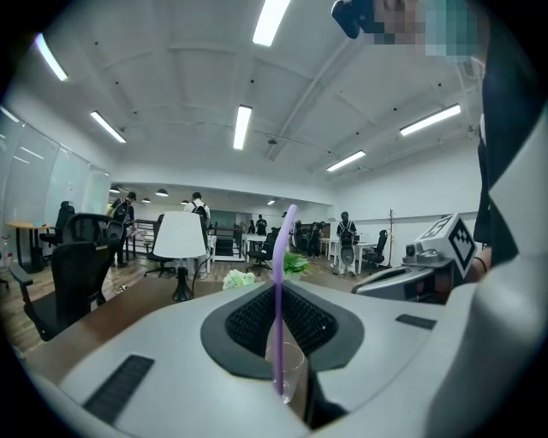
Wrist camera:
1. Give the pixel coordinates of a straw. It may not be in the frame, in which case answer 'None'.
<279, 291>
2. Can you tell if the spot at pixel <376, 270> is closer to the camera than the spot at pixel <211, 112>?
no
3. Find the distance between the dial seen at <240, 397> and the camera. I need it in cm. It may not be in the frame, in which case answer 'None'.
None
